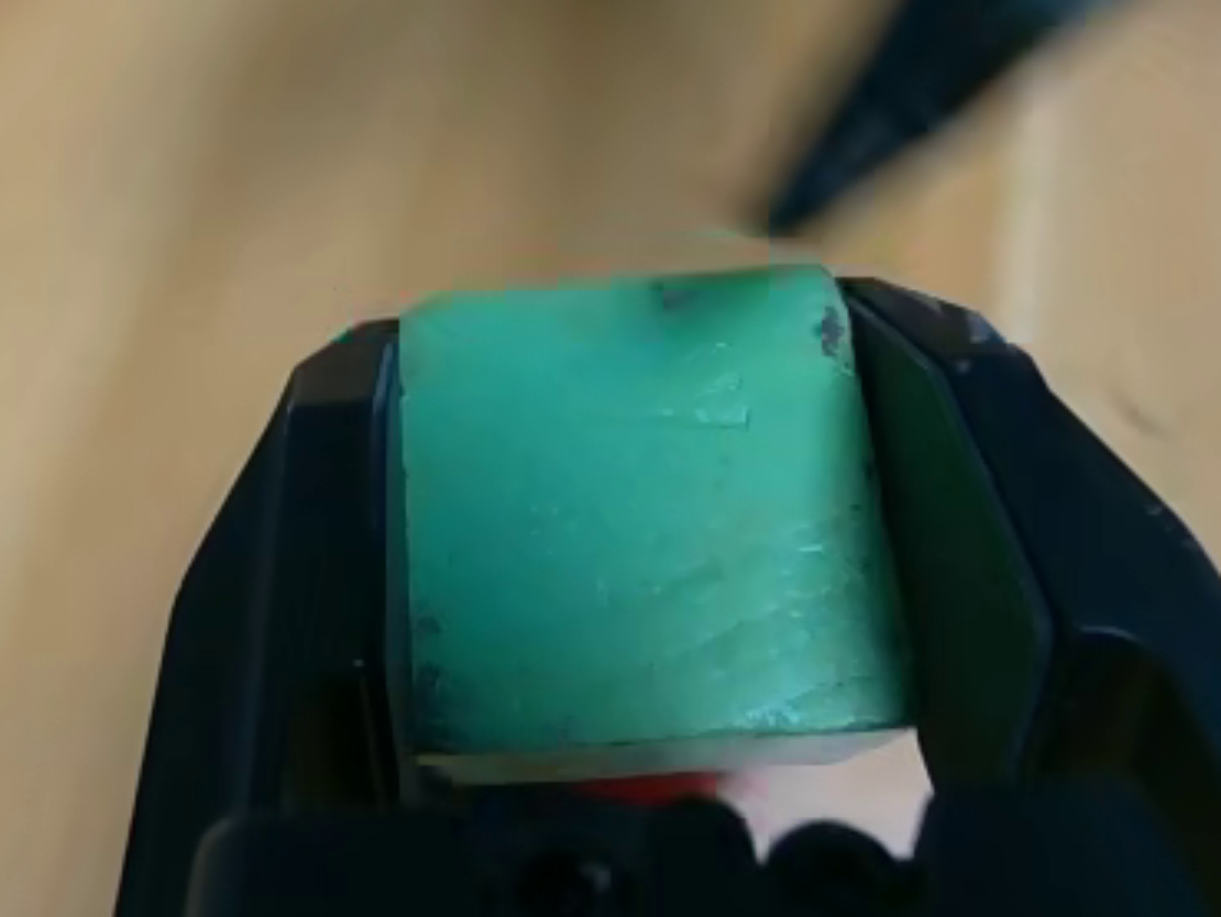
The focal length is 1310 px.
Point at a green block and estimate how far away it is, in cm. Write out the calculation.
Position in the image: (655, 588)
Endpoints: (630, 282), (664, 769)
Apparent size = sqrt((664 - 630)**2 + (769 - 282)**2) = 488 px
Physical size ~ 4.6 cm
Distance from the camera = focal length * physical size / apparent size = 1310 * 4.6 / 488 = 12.3 cm
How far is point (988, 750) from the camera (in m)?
0.095
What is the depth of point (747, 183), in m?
0.249
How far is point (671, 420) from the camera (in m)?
0.123
